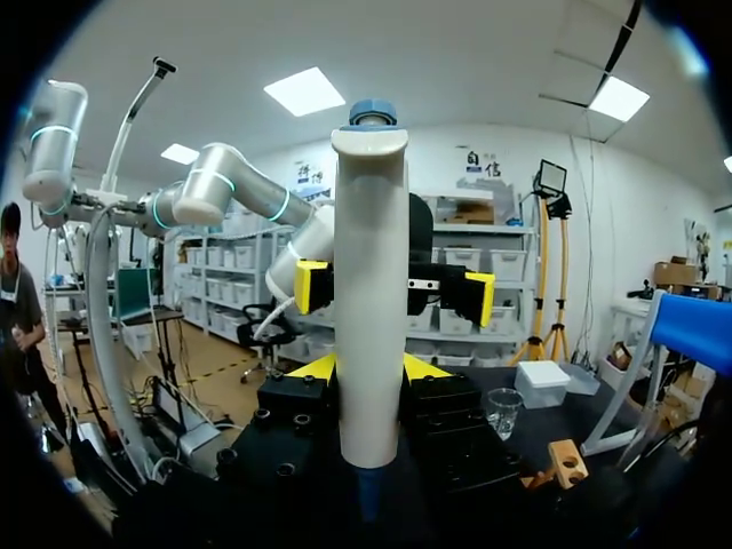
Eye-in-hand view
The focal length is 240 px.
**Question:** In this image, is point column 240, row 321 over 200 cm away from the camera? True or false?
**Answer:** true

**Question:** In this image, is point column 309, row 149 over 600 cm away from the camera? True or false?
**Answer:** false

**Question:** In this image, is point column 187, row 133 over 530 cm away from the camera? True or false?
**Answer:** false

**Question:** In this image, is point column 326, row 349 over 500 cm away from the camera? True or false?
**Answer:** false

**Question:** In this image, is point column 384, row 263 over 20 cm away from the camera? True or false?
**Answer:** false

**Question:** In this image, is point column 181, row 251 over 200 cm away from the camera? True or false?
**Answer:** true

